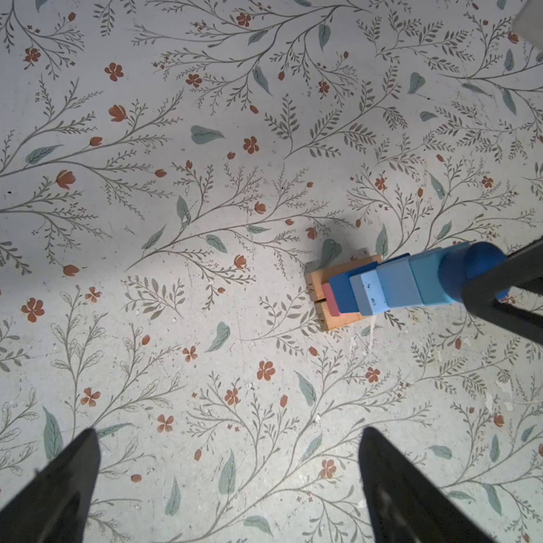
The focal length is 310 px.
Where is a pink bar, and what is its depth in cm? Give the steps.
Pixel: (326, 285)
Endpoints: (324, 283), (336, 316)
Size in pixels = sqrt((336 - 324)**2 + (316 - 283)**2) = 35 px
Physical size ~ 2.9 cm
Depth = focal length * physical size / size in pixels = 310 * 2.9 / 35 = 25.7 cm
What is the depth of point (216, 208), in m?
0.28
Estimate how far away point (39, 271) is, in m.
0.25
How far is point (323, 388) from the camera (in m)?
0.28
